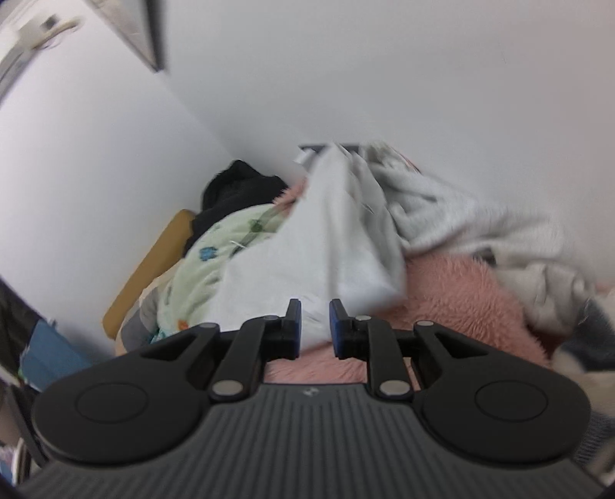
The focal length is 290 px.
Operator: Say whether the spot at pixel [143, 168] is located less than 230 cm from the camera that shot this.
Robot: Yes
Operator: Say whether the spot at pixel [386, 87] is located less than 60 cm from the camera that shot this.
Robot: Yes
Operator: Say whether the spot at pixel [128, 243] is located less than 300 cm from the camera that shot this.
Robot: Yes
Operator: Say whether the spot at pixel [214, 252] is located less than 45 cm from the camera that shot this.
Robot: No
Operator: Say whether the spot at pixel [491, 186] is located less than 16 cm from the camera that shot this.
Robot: No
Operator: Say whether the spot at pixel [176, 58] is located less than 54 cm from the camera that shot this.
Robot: No
